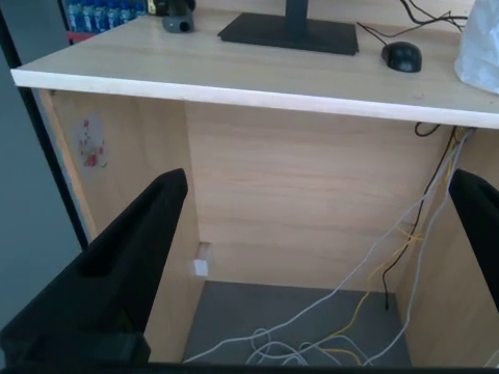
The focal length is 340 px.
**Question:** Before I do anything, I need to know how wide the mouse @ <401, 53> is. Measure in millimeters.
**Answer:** Just about 53 millimeters.

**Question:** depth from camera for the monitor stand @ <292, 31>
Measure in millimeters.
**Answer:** The camera is 559 millimeters from the monitor stand @ <292, 31>.

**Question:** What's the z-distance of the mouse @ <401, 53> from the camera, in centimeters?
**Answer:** The depth is 46.3 centimeters.

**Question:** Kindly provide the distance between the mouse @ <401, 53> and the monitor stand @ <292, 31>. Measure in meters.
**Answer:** roughly 0.194 meters

